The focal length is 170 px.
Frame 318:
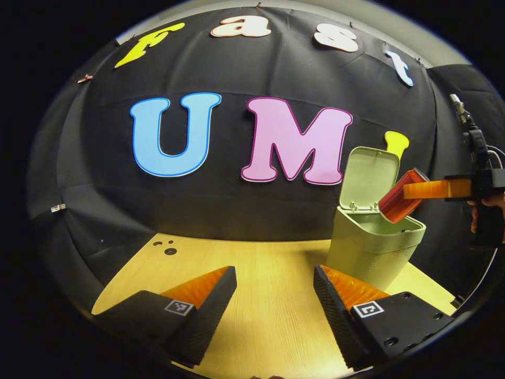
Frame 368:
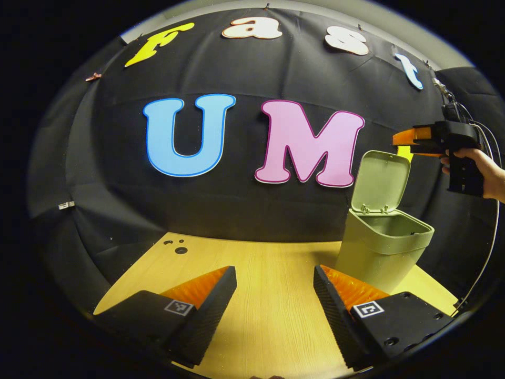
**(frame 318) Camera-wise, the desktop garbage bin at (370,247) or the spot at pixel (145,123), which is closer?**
The desktop garbage bin at (370,247) is nearer the lens.

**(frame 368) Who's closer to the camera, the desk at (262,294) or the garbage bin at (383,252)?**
That would be the garbage bin.

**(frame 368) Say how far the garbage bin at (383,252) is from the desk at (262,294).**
~0.347 m

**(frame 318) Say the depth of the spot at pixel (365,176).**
That's 0.389 m.

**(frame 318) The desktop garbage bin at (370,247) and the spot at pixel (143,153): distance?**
I'd say 0.698 m.

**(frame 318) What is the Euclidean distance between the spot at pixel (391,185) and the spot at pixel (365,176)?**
It comes to 0.122 m.

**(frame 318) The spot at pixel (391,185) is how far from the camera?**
Its depth is about 0.392 m.

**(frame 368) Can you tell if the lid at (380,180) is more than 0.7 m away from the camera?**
Nope

